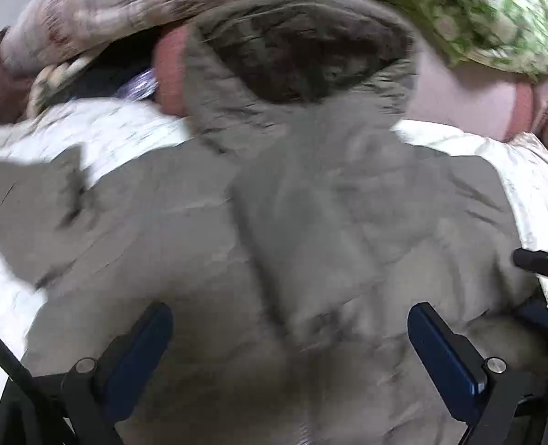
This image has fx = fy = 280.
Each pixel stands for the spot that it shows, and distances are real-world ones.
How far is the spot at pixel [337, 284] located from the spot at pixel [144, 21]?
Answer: 51.6 centimeters
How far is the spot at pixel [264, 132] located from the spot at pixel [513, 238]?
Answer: 31.0 centimeters
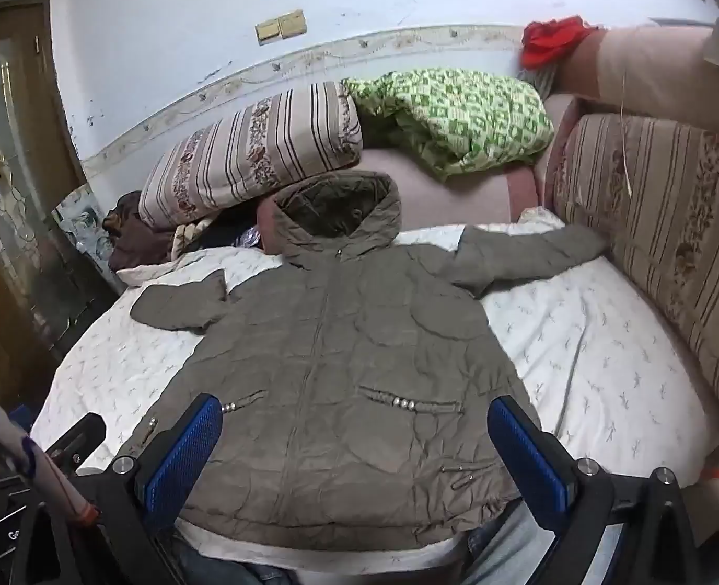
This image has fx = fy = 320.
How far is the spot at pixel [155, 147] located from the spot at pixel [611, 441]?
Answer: 155.0 centimeters
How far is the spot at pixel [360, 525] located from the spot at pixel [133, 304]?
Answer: 90.8 centimeters
